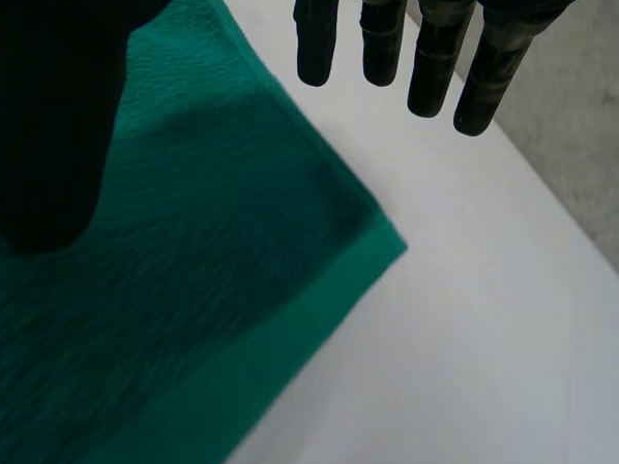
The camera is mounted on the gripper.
| viewer distance to the spot at (503, 349) | 25.2 centimeters |
| range to the spot at (596, 442) | 26.8 centimeters |
| distance camera to the spot at (364, 89) | 32.2 centimeters |
